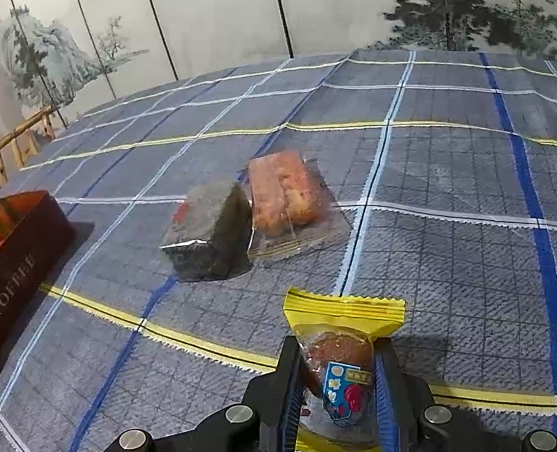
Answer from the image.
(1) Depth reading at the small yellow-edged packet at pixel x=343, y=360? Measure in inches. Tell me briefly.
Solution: Close to 3.9 inches.
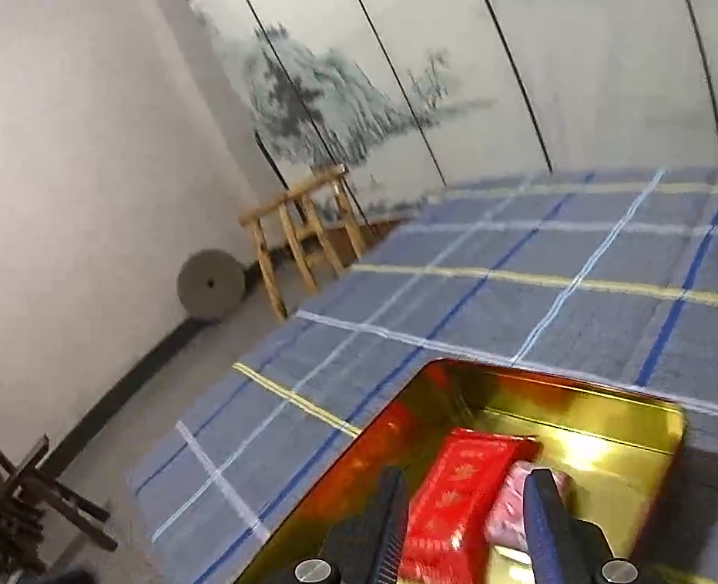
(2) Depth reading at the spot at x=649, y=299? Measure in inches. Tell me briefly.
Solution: Close to 12.8 inches.
